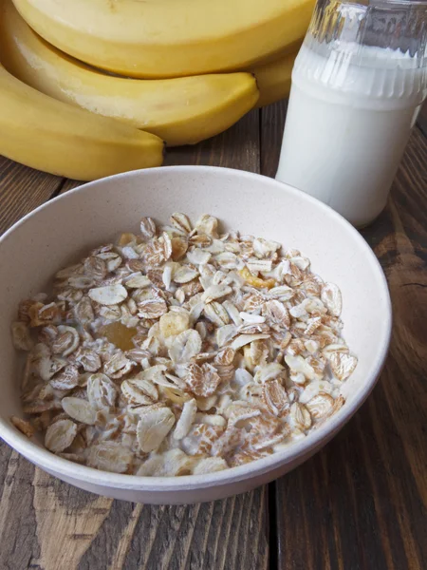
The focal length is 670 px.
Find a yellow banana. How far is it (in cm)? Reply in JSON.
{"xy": [274, 79], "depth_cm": 35.8}
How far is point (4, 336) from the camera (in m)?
0.24
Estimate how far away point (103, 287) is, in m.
0.27
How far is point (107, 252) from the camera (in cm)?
28.2
